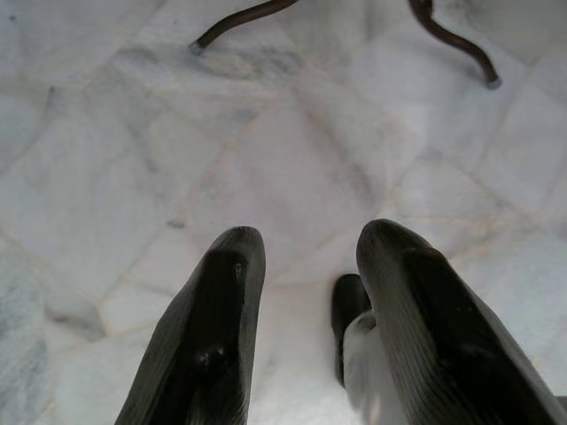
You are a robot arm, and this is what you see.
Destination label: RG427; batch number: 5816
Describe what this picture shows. Two dark gripper fingers point over a pale marble floor, with curved brown metal legs at the top and a shiny, partly see-through object with a black part behind the right finger.
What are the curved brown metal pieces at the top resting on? The marble floor
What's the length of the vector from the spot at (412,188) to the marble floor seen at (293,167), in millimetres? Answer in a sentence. I'd say 243 mm.
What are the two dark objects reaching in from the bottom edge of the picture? The gripper's fingers
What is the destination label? RG427
